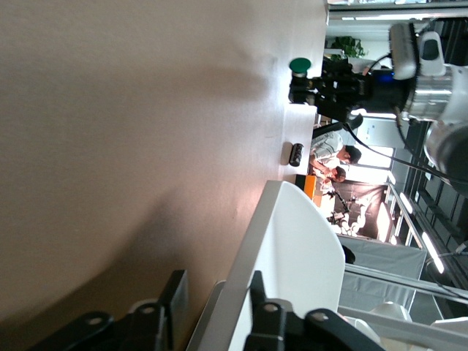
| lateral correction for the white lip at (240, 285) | right |
